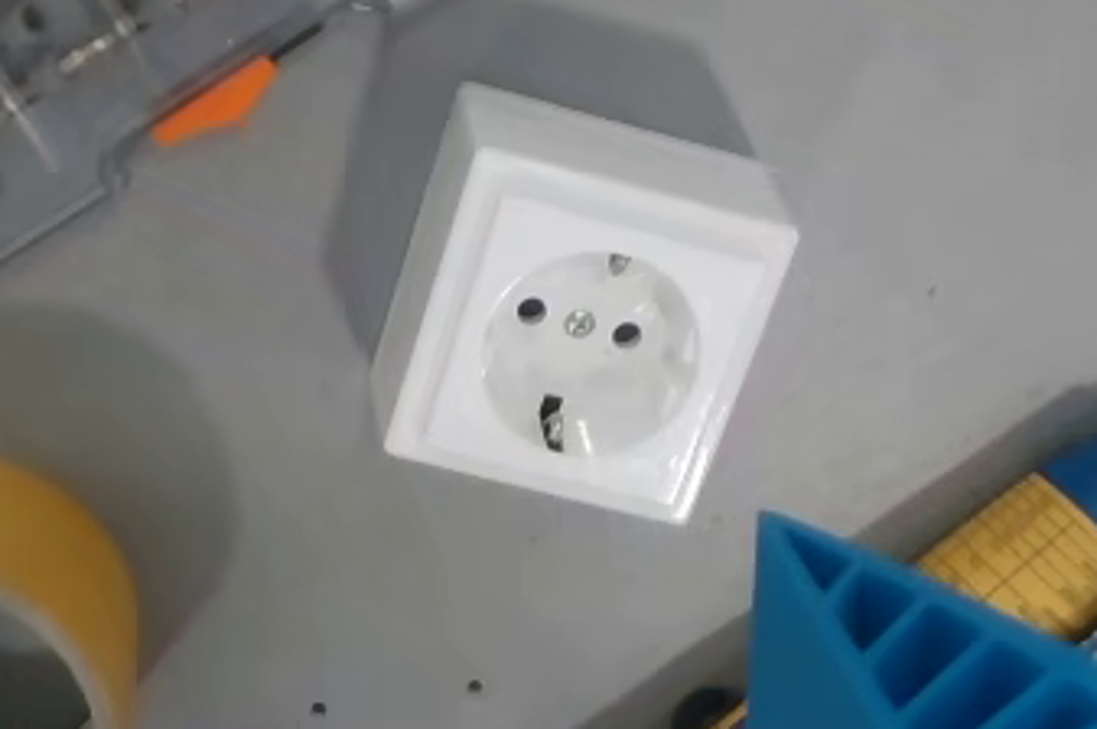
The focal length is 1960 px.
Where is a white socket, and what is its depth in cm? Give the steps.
Location: (594, 261)
Edge pixels: (534, 489), (633, 128)
Size in the image = √((633 − 534)² + (489 − 128)²) = 374 px
True size ≈ 7.2 cm
Depth = focal length × true size / size in the image = 1960 × 7.2 / 374 = 37.7 cm
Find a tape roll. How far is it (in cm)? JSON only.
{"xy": [53, 584], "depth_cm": 39.1}
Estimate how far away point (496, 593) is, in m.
0.437
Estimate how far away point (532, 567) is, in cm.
43.4
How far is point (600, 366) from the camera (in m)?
0.377
